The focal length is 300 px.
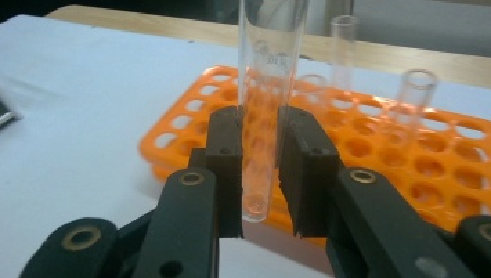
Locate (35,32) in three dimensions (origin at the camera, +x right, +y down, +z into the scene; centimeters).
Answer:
(-36.5, -18.5, 50.5)

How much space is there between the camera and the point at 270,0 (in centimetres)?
6.0

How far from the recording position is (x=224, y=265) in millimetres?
208

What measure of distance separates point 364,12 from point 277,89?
6.246 ft

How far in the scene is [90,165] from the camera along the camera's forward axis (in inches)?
11.17

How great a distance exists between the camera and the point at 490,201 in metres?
0.175

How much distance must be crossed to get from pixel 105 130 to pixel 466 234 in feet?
1.056

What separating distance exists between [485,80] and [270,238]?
330 mm

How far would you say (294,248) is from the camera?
21.3cm

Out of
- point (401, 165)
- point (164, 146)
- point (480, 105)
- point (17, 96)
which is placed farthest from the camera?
point (17, 96)

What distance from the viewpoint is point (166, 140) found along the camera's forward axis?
0.785 feet

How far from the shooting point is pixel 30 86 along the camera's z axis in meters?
0.387

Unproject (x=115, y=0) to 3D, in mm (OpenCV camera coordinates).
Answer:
(-533, -567, 1203)

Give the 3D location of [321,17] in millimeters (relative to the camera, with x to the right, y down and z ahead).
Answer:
(511, -823, 2029)

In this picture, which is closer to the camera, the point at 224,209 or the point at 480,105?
the point at 224,209

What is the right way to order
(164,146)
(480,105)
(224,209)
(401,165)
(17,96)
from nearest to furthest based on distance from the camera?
(224,209), (401,165), (164,146), (480,105), (17,96)

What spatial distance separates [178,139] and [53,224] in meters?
0.127

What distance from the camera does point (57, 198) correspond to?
0.851ft

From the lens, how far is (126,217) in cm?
24.1

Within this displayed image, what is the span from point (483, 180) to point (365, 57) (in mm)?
263

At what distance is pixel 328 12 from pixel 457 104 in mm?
1364

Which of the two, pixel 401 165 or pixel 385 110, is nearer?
pixel 401 165

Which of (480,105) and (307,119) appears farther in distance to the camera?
(480,105)
